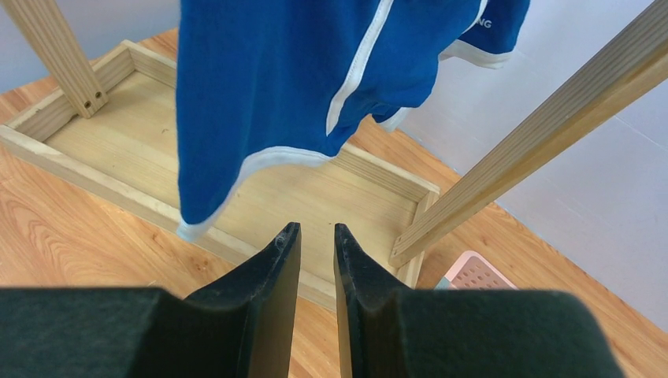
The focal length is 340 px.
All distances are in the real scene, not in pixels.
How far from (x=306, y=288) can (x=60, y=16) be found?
0.439 metres

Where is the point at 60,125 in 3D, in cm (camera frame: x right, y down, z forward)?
(-39.3, -8.9, 48.7)

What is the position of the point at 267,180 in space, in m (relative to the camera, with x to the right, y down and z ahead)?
(-0.098, -0.010, 0.526)

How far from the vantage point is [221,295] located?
7.2 centimetres

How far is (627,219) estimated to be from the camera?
1.597 ft

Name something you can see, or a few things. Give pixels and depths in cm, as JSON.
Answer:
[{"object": "slanted upright post", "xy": [536, 134], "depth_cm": 24.3}]

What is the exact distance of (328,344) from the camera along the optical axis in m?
0.428

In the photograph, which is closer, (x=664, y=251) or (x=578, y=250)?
(x=664, y=251)

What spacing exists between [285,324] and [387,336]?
0.235 ft

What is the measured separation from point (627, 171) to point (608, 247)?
14.7cm

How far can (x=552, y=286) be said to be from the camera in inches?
21.69

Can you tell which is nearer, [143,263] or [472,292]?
[472,292]

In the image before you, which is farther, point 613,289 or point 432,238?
point 613,289

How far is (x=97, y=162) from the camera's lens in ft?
1.566

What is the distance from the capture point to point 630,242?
50.4 centimetres

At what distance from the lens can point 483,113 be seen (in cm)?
53.4

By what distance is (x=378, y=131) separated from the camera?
64.3cm

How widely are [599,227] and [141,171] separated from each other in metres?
0.697
